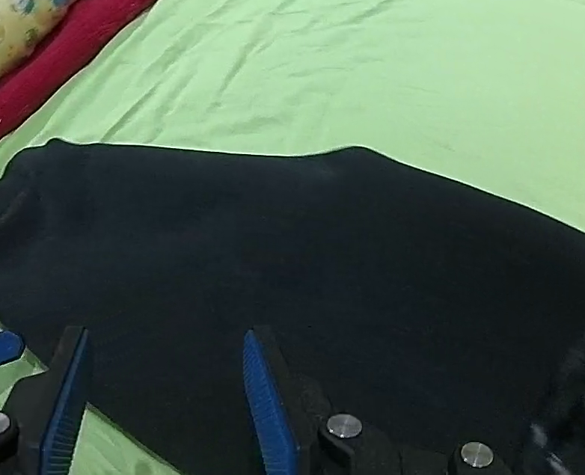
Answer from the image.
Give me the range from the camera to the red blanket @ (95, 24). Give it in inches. 18.2
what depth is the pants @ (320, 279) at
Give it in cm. 20.5
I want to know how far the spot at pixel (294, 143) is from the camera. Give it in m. 0.274
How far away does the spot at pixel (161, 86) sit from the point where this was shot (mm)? 368
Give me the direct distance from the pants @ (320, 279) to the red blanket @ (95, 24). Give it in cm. 44.1
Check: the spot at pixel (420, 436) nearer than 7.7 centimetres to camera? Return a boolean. False
